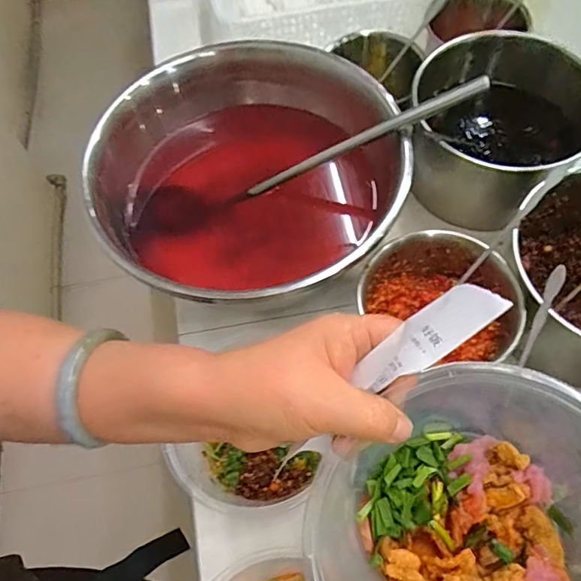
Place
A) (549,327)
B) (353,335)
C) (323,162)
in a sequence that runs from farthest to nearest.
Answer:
(323,162) > (549,327) > (353,335)

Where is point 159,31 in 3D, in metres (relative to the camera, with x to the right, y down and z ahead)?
(-0.231, -0.452, 0.931)

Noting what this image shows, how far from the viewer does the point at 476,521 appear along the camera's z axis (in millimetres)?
291

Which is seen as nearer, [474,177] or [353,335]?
[353,335]

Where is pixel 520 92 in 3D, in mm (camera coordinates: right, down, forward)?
(299, -254, 663)

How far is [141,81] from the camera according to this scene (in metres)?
0.617

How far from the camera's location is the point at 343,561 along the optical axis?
446 mm

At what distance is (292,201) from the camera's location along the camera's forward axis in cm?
61.0

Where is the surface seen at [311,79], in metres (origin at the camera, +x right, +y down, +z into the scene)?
(0.028, -0.271, 0.674)

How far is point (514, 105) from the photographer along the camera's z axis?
0.676 m

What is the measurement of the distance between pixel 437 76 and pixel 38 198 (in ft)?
4.600

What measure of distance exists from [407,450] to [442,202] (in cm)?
41.7

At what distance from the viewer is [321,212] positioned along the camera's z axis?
2.012 ft

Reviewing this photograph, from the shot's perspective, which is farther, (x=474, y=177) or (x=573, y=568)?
(x=474, y=177)

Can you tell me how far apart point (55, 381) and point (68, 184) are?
1586 mm

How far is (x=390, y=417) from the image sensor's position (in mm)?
236

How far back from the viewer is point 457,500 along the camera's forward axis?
0.294 m

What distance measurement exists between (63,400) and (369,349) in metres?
0.172

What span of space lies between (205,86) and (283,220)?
20.9 centimetres

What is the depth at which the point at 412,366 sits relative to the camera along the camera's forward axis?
9.76 inches

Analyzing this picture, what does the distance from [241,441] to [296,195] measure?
0.404 metres

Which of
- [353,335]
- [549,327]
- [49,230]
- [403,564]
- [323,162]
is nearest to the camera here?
[353,335]

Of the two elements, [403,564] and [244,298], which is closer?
[403,564]
